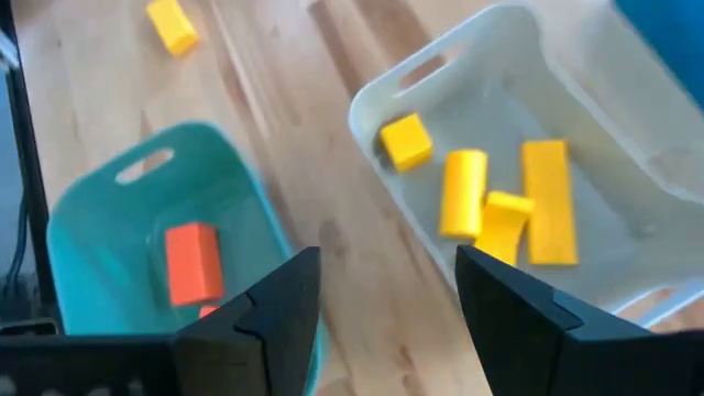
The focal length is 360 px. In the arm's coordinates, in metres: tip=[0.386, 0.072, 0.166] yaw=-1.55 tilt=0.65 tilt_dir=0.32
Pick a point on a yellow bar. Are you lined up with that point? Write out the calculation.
Yellow bar: pixel (465, 166)
Spot straight below the gripper: (421, 281)
Offset right in the picture ~ 0.037 m
Offset up in the picture ~ 0.077 m
Picture right, in the arm's axes = (cos(yaw), sin(yaw)) = (cos(-1.55), sin(-1.55)) = (0.021, -1.000)
Picture up, in the arm's axes = (-sin(yaw), cos(yaw)) = (1.000, 0.021)
Move = offset right * picture right + offset up * picture up = 0.037 * (0.021, -1.000) + 0.077 * (1.000, 0.021) = (0.078, -0.035) m
Target = tip + move = (0.386, 0.072) + (0.078, -0.035) = (0.464, 0.037) m
Distance to move = sqrt(0.078**2 + (-0.035)**2) = 0.085 m
Lined up (within 0.02 m)? 0.085 >= 0.02, so no
